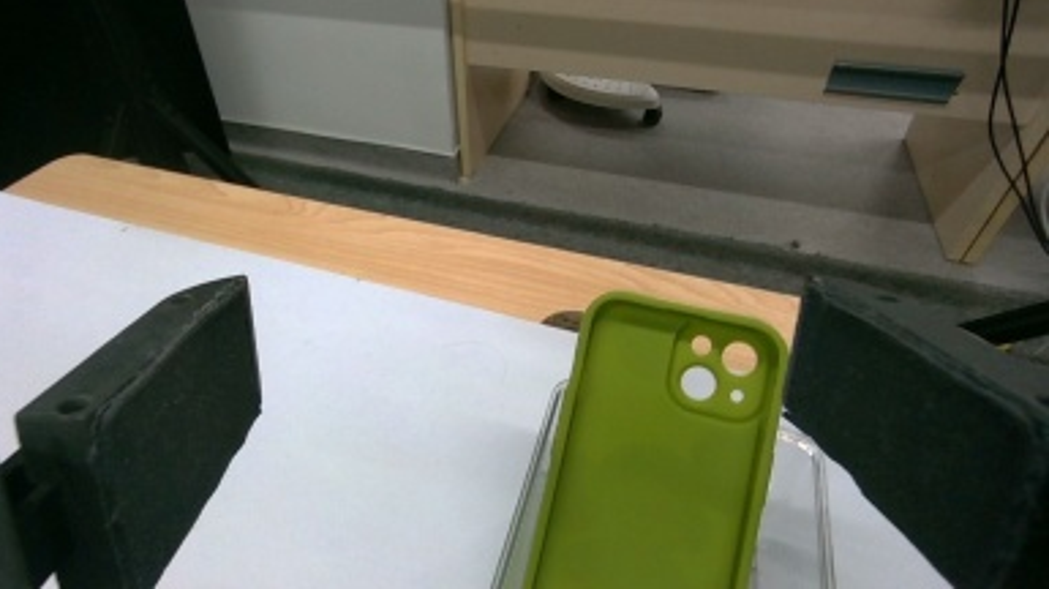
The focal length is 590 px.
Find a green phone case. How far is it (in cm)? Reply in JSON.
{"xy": [660, 448], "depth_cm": 22.4}
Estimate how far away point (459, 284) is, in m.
0.43
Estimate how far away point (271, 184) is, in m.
1.70
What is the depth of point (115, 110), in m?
1.42
